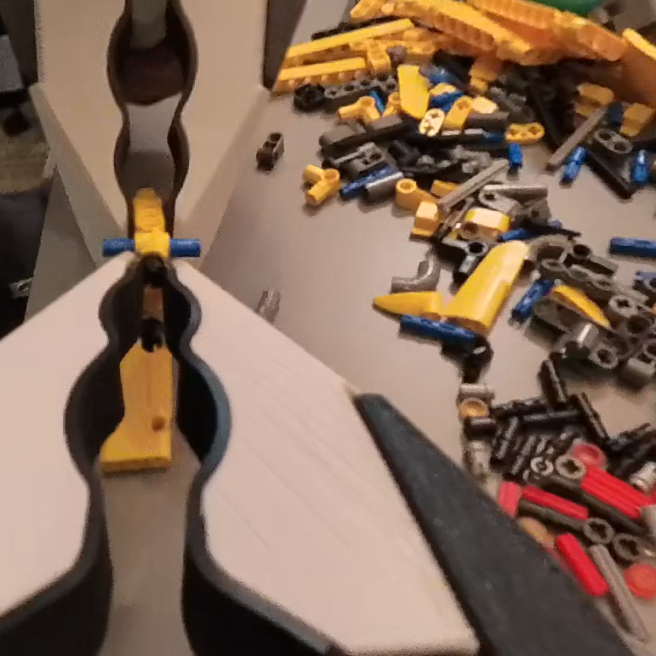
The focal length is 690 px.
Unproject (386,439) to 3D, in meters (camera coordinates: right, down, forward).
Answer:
(0.006, 0.014, 0.093)

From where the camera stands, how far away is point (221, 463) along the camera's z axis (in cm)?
8.4

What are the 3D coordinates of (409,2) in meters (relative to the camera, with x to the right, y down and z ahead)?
(0.037, -0.167, 0.372)

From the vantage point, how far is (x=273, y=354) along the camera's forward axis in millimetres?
105

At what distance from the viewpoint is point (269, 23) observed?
0.187m

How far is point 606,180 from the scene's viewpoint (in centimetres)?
29.9

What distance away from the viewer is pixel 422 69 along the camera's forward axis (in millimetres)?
329

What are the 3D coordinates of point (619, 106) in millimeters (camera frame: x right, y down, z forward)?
(112, -90, 317)

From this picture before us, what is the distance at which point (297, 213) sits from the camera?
28.8 cm

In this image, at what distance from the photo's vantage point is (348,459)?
0.291 ft

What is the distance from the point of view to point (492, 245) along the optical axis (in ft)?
0.881

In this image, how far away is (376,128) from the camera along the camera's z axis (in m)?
0.306
